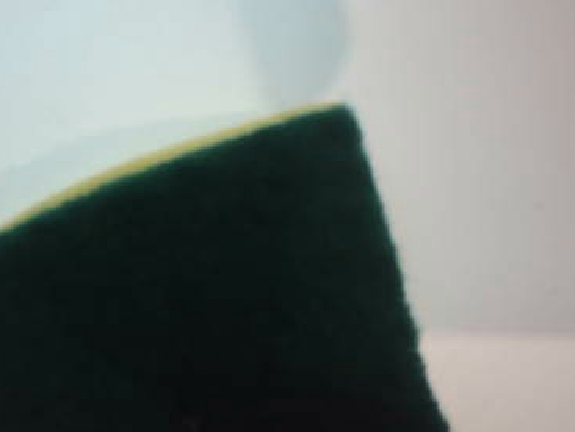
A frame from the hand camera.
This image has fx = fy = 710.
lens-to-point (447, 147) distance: 13.3 centimeters
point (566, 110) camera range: 14.4 centimeters
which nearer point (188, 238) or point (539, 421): Point (188, 238)
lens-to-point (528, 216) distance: 13.9 centimeters
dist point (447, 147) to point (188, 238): 6.1 centimeters
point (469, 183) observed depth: 13.4 centimeters
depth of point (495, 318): 13.5 centimeters
